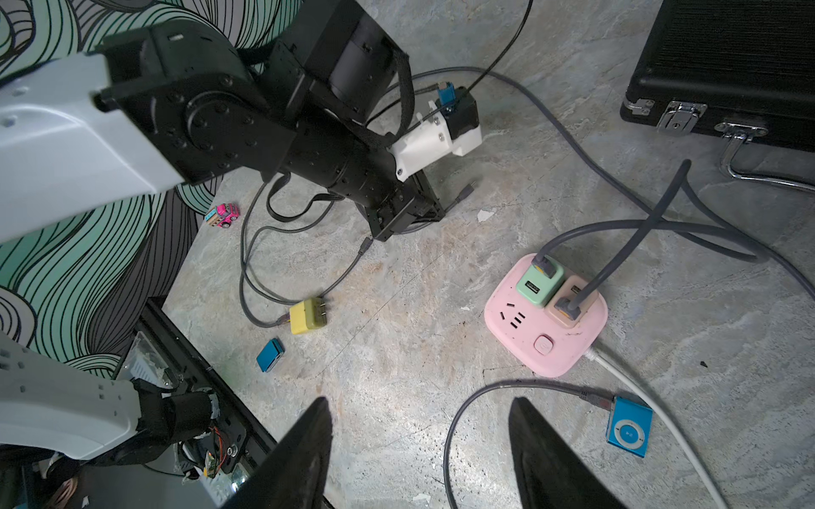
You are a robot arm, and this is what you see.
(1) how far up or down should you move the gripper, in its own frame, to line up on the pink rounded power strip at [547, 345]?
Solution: down 11.1 cm
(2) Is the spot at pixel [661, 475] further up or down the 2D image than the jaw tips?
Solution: down
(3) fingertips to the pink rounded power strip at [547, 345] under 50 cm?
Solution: yes
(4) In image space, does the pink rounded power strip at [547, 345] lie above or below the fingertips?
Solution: above
